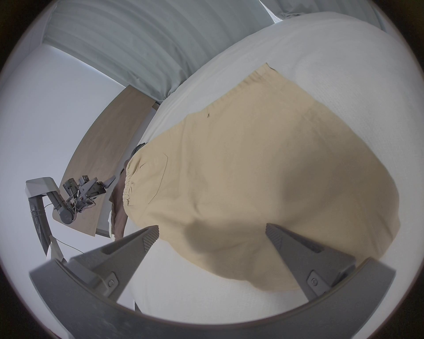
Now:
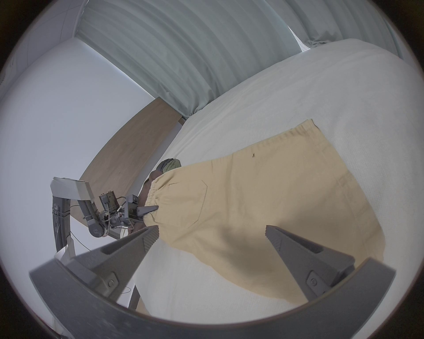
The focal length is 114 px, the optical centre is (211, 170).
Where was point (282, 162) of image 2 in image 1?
[237, 113]
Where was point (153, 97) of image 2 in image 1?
[123, 86]
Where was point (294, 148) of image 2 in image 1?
[250, 97]
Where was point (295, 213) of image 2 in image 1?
[250, 163]
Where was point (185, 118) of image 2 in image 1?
[158, 102]
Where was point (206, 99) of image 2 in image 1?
[178, 80]
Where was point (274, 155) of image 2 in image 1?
[228, 109]
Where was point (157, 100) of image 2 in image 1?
[127, 89]
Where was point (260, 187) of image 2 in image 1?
[212, 144]
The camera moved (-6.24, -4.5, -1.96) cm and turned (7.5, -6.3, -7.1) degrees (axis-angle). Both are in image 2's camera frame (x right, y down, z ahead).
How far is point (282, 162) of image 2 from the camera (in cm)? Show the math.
Same point in image 1: (237, 113)
Lens distortion: too large to triangulate
Depth: about 18.6 cm
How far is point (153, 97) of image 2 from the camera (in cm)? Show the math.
Same point in image 1: (123, 86)
Lens distortion: too large to triangulate
Depth: about 119.0 cm
